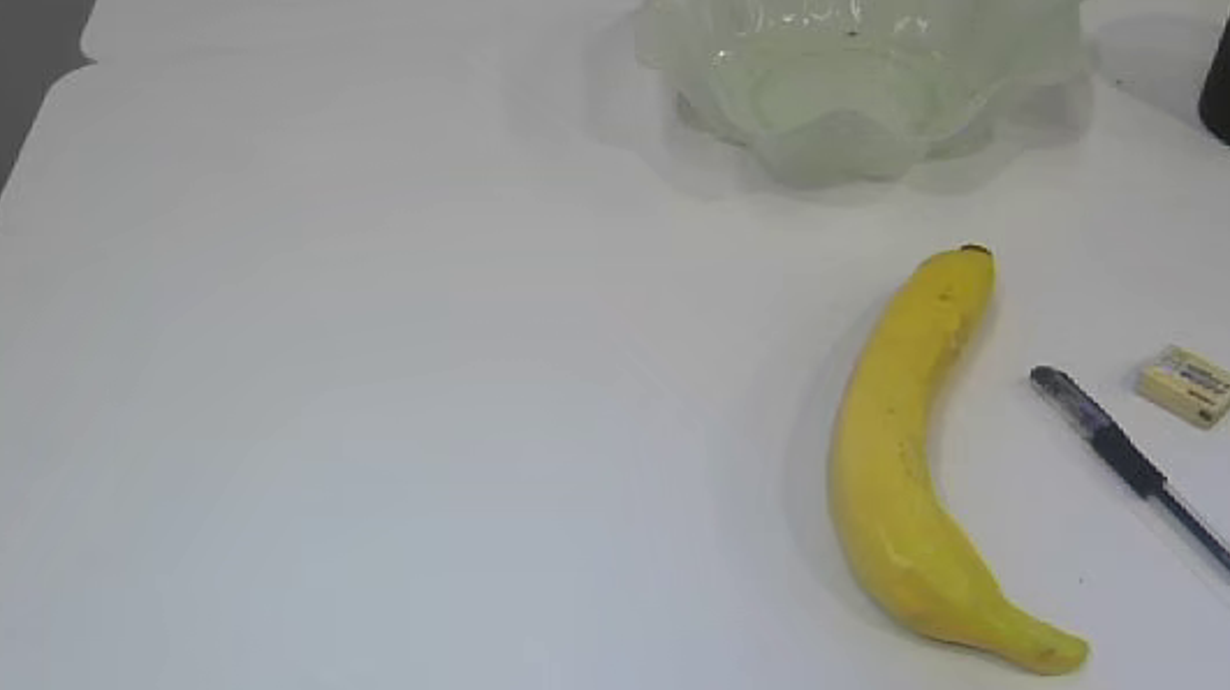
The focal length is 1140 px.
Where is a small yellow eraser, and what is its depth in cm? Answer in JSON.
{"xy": [1191, 385], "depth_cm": 43.7}
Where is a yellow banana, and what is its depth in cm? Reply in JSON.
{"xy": [909, 471], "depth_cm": 39.0}
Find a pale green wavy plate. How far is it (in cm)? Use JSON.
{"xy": [865, 79], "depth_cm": 59.6}
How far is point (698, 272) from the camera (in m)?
0.52
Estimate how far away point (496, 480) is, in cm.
44.7
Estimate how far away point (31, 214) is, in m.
0.58
